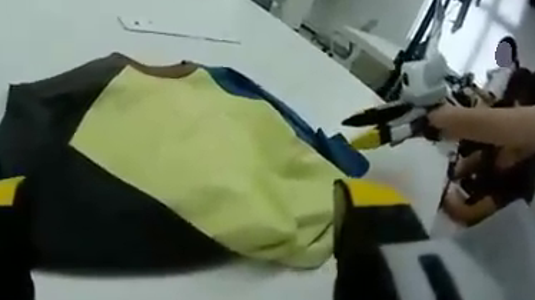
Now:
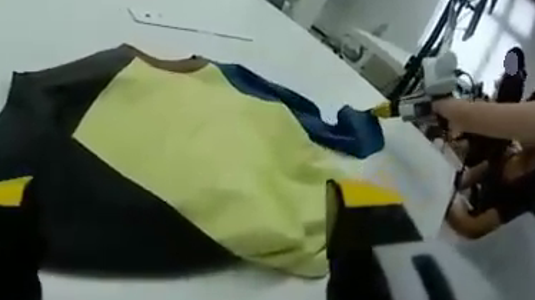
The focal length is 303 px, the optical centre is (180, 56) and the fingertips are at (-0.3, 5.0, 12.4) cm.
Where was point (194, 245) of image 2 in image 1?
[189, 242]
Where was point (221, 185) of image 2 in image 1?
[213, 183]
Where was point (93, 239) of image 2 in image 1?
[93, 239]
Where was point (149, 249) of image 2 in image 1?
[146, 247]
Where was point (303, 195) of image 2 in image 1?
[295, 190]
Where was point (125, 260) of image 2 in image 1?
[123, 258]
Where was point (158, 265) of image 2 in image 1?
[153, 261]
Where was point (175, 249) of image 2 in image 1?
[170, 246]
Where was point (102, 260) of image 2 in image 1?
[101, 259]
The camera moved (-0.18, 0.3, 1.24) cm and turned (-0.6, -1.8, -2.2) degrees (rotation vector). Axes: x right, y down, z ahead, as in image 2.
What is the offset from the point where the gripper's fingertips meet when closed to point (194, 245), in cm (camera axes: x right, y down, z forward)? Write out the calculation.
Match in image 1: (189, 242)
Lens distortion: too large to triangulate
Depth by eye ≈ 18.0 cm
Right of the camera ≈ 1.0 cm
Down from the camera ≈ 13.2 cm
Offset = (right, down, depth) - fingertips = (1.0, 13.2, 18.0) - (-0.3, 5.0, 12.4) = (1.3, 8.2, 5.6) cm
Would the fingertips close on that exact spot? no
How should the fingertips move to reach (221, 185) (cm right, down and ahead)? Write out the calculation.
Match in image 1: (213, 183)
Lens distortion: small
With the camera's turn undone = (213, 183) rotated by (0.6, 1.8, 2.2) degrees = (218, 181)
Shift in y = 181 - 185 = -4 px, too small to triangulate
Depth by eye ≈ 22.5 cm
Right of the camera ≈ 3.3 cm
Down from the camera ≈ 10.3 cm
Offset = (right, down, depth) - fingertips = (3.3, 10.3, 22.5) - (-0.3, 5.0, 12.4) = (3.6, 5.3, 10.1) cm
Would the fingertips close on that exact spot? no
